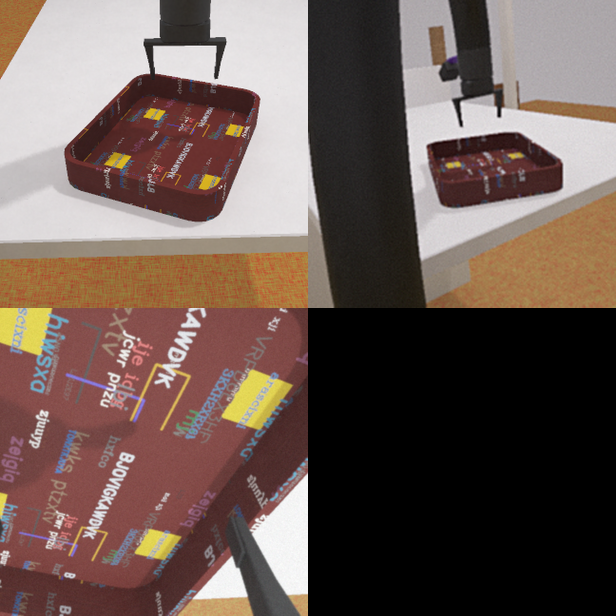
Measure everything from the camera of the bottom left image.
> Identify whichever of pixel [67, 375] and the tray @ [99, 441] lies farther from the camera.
the tray @ [99, 441]
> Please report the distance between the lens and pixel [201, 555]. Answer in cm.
~24 cm
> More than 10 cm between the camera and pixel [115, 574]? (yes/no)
yes
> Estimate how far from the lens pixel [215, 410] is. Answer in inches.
~8 in
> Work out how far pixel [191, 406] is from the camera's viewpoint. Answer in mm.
~193 mm
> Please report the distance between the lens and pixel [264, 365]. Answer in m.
~0.18 m
